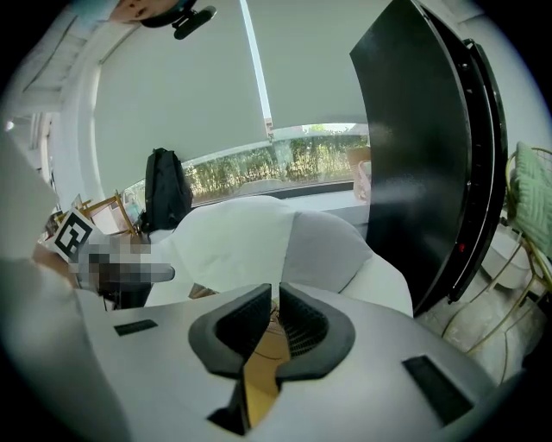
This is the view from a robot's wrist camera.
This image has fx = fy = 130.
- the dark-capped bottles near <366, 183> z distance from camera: no dark-capped bottles in view
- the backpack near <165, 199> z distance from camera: 621 mm
